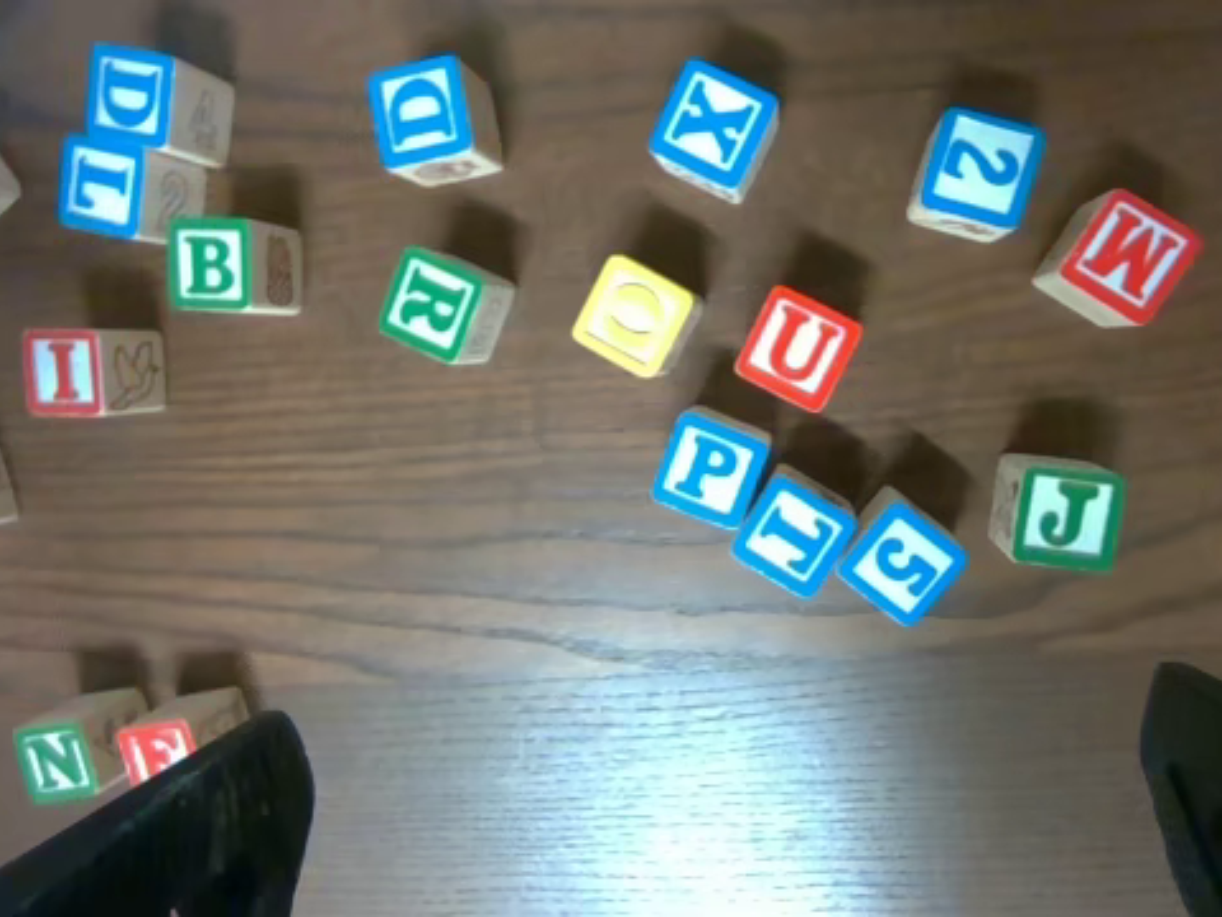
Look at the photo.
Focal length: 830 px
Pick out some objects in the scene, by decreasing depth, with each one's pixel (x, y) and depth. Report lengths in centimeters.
1. green letter block: [54, 762]; 30.6 cm
2. red letter block: [70, 373]; 28.6 cm
3. blue letter block: [103, 182]; 27.5 cm
4. green letter block: [207, 255]; 27.3 cm
5. blue letter block: [154, 100]; 26.9 cm
6. green letter block: [449, 309]; 26.5 cm
7. blue letter block: [711, 469]; 26.1 cm
8. blue letter block: [795, 533]; 26.0 cm
9. yellow letter block: [635, 317]; 25.8 cm
10. blue letter block: [434, 118]; 25.8 cm
11. blue letter block: [902, 561]; 25.7 cm
12. red letter block: [798, 350]; 25.3 cm
13. green letter block: [1062, 513]; 24.9 cm
14. blue letter block: [716, 128]; 24.7 cm
15. blue letter block: [976, 179]; 24.0 cm
16. red letter block: [1118, 258]; 23.8 cm

